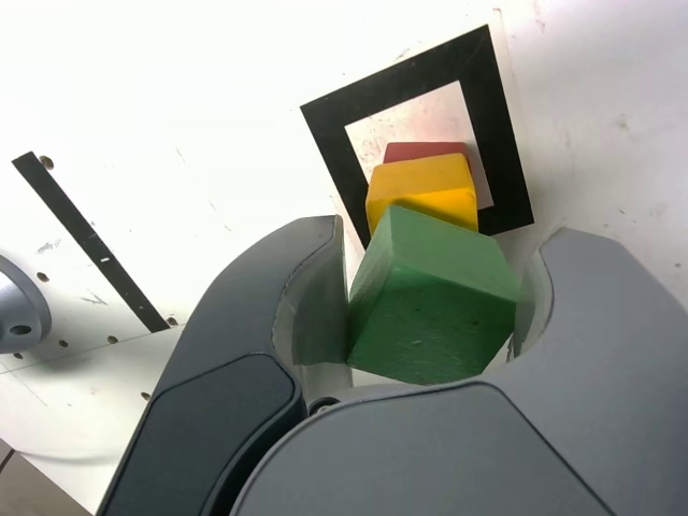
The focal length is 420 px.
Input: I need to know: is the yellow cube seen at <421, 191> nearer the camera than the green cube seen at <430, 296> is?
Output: nope
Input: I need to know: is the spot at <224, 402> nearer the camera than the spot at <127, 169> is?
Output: yep
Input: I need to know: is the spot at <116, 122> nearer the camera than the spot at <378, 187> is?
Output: nope
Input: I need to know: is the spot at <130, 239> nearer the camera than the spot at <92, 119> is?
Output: nope
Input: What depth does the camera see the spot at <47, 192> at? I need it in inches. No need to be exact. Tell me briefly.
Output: It's about 11 inches away.
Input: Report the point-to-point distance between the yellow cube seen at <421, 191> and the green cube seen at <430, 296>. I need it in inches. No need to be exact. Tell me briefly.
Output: Looks like 2 inches.
